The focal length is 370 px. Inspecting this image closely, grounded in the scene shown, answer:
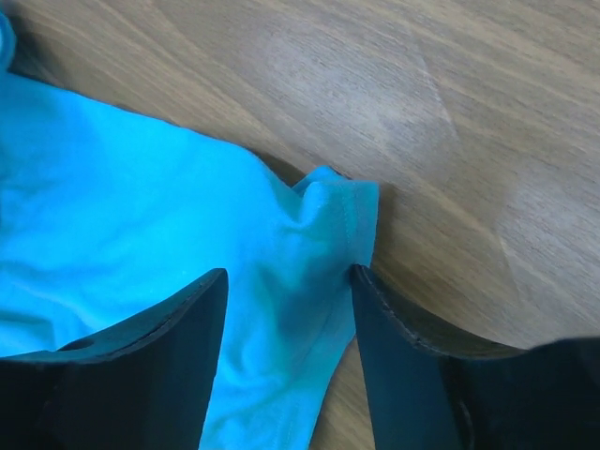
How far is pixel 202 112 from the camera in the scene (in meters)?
0.190

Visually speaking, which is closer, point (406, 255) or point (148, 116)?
point (406, 255)

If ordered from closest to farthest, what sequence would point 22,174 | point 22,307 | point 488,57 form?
point 488,57 → point 22,174 → point 22,307

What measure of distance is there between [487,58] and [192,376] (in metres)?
0.146

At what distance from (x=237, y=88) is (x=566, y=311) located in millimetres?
169

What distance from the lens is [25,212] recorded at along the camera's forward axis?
251mm

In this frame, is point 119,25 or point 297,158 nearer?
point 297,158

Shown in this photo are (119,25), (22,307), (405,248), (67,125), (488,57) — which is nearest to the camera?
(488,57)

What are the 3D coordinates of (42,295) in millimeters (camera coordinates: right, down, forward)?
(-164, 43, 231)

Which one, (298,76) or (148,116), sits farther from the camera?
(148,116)

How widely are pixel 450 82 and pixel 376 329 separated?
0.325 feet

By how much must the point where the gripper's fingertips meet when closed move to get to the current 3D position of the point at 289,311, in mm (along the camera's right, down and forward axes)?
(0, 17, 12)

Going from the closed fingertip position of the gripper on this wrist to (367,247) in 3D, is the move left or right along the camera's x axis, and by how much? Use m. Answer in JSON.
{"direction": "right", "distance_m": 0.033}

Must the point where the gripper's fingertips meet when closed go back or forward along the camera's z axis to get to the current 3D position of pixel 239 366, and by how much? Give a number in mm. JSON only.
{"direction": "forward", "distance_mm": 25}

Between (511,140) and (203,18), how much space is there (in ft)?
0.493

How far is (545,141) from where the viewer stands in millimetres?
131

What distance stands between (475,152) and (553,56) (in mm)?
39

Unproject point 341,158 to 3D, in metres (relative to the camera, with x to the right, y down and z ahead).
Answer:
(0.017, -0.030, 0.163)

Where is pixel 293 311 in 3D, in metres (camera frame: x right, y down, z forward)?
(-0.003, 0.036, 0.161)

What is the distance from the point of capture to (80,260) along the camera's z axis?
0.759 ft

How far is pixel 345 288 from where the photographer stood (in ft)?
0.540

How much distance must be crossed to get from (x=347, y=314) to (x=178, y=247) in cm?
9.4

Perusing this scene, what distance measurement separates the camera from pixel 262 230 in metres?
0.166

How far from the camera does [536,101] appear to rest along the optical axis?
130mm

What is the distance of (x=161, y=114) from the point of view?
20.1 centimetres

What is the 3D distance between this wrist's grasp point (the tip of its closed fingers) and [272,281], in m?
0.016

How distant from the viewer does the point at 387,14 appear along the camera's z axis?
14.6 cm
